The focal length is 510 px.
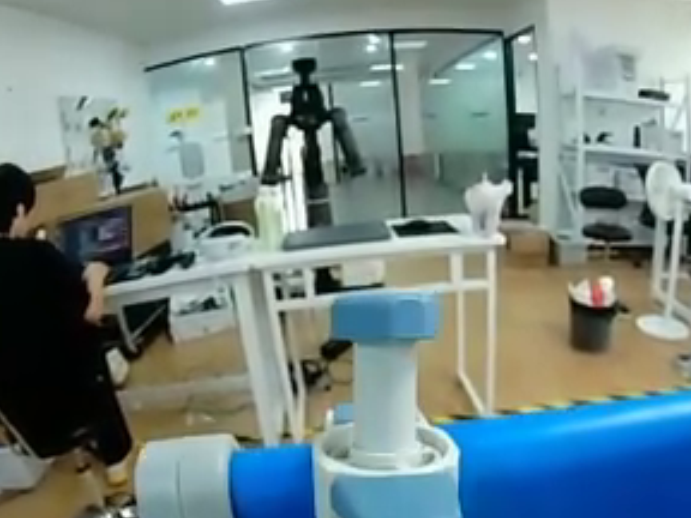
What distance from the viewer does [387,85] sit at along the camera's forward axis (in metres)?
5.437

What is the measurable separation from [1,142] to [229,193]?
1897 millimetres

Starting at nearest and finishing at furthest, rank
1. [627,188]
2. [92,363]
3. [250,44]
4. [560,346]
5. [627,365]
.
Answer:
[92,363]
[627,365]
[560,346]
[627,188]
[250,44]

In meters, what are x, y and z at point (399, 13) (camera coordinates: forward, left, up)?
(5.161, -0.520, 2.775)

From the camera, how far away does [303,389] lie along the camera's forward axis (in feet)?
7.163

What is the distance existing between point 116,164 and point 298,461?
15.796 feet

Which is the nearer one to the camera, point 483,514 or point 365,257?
point 483,514

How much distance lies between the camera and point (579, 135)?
3883mm

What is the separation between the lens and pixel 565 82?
409.6 cm

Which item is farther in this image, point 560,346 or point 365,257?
point 560,346

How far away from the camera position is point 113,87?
449.1cm

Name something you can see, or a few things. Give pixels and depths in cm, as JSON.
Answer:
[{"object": "pipette", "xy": [382, 502], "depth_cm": 7.0}]

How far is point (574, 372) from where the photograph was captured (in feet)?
7.085

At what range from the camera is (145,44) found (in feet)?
16.961

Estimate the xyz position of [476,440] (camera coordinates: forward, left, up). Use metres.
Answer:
(0.105, -0.029, -0.039)

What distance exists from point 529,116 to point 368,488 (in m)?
5.737

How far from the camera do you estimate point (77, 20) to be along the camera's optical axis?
367.1 cm

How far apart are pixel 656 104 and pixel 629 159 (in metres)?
0.634
